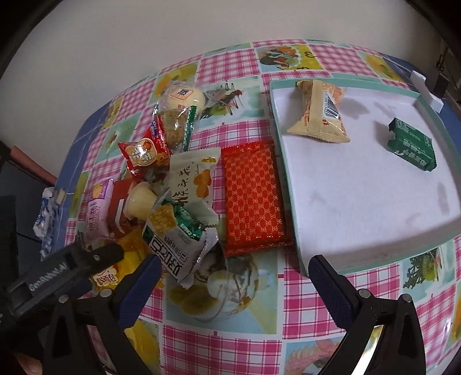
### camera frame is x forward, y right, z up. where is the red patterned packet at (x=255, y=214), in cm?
(15.5, 1.9, -1.0)

